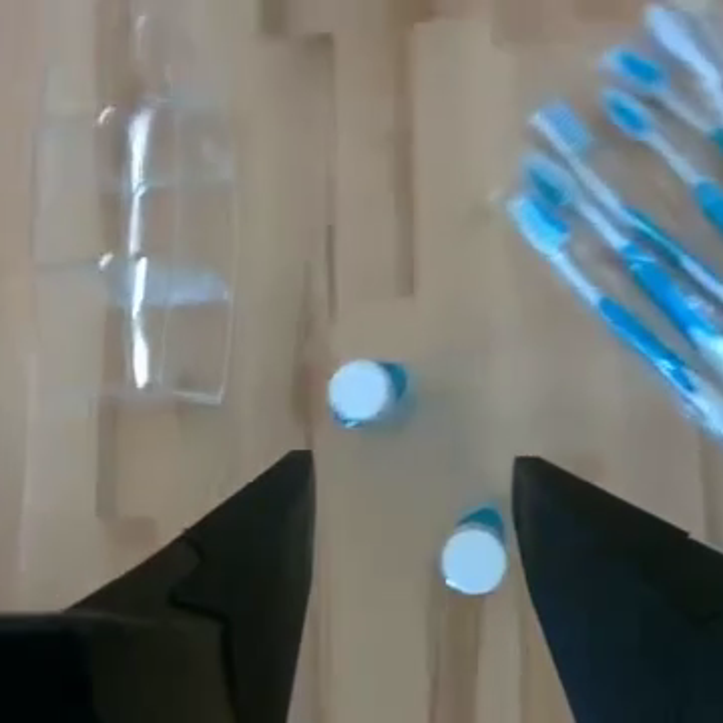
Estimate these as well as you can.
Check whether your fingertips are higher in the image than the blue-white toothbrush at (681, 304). no
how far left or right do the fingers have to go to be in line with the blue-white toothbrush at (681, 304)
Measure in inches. 5.7 inches to the right
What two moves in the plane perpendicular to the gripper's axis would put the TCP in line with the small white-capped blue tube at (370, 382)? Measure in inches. 0.2 inches to the left and 1.3 inches down
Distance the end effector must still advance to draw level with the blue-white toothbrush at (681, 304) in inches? 8.0 inches
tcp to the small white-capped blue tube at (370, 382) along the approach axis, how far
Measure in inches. 5.1 inches
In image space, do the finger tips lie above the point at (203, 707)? yes
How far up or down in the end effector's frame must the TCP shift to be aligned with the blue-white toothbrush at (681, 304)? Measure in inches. 0.8 inches down
